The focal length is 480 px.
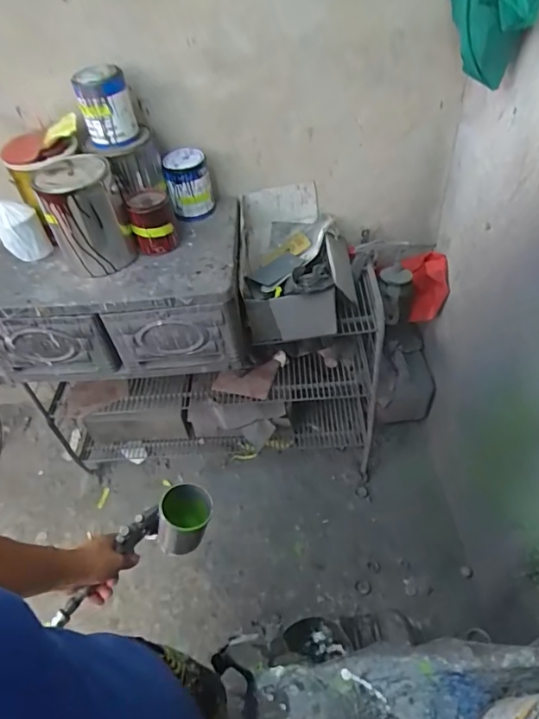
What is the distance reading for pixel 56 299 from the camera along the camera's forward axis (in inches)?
39.47

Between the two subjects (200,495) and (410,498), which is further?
(410,498)

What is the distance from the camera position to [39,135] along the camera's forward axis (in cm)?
107.8

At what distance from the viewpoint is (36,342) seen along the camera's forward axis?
1.07m

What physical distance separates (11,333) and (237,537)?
0.89 m

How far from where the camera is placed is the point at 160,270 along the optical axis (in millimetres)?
1062

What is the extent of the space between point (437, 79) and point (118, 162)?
28.81 inches

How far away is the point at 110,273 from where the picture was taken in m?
1.06

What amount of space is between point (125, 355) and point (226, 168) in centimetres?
54.7

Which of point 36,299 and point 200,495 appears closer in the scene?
point 200,495

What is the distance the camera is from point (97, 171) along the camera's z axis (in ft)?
3.19

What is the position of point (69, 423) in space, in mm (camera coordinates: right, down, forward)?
(-728, 234, 1744)

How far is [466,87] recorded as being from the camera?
109.6 centimetres

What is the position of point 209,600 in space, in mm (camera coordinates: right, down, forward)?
(-176, 704, 1402)

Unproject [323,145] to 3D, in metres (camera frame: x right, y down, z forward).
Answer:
(0.137, -0.542, 1.215)

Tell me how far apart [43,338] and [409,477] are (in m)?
1.16

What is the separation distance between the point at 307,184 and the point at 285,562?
1.09 metres

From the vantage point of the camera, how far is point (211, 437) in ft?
5.27

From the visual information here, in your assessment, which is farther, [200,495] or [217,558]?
[217,558]

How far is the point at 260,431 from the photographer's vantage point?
1489 millimetres

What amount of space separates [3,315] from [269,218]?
706 millimetres

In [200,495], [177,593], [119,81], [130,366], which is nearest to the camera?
[200,495]

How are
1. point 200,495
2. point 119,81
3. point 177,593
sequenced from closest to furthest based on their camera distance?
point 200,495 → point 119,81 → point 177,593
